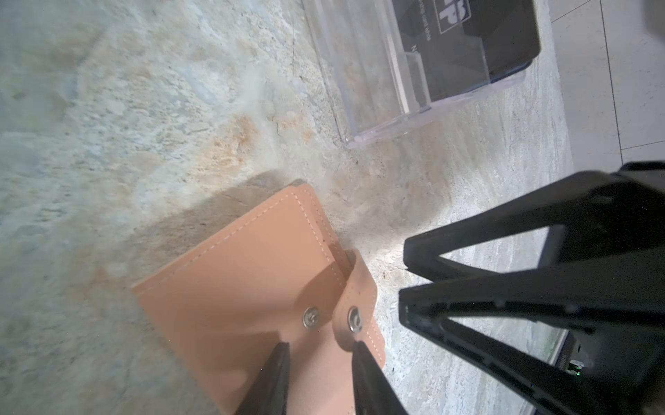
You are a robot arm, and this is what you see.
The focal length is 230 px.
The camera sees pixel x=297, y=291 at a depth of 11.1 centimeters.
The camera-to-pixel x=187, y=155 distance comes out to 9.4 centimeters.
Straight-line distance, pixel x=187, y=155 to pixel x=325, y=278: 8.2 centimeters.
